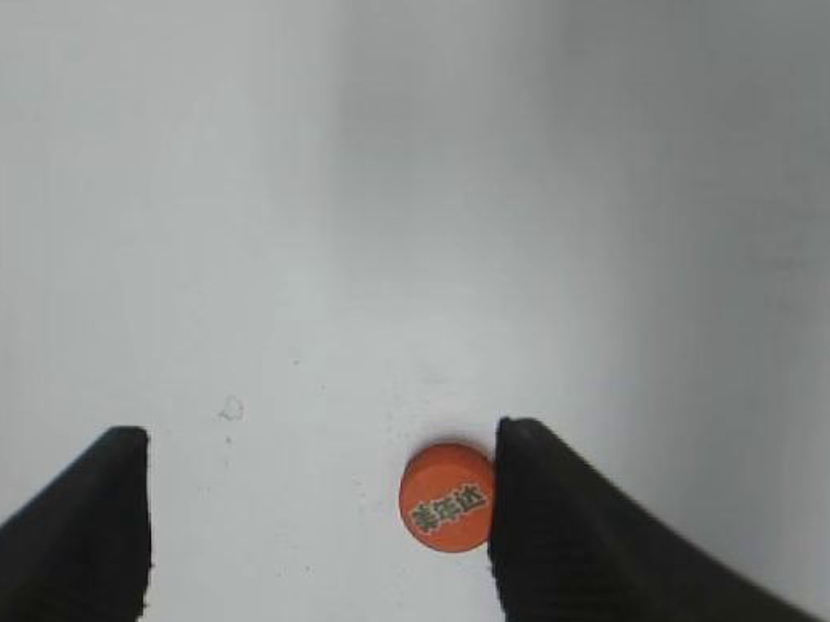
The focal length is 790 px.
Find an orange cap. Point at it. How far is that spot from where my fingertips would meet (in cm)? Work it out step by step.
Where the fingertips would meet: pixel (322, 482), depth ≈ 12.1 cm
Orange cap: pixel (446, 499), depth ≈ 22.8 cm
Ahead = object depth - fingertip depth = 22.8 - 12.1 = 10.7 cm
Right of the fingertips ≈ 3.5 cm
Down from the fingertips ≈ 2.7 cm
Straight-line distance = sqrt(ahead^2 + right^2 + down^2) = sqrt(10.7^2 + 3.5^2 + 2.7^2) = 11.6 cm
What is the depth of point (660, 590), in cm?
7.5
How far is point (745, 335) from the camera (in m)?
0.21
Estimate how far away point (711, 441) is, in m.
0.22
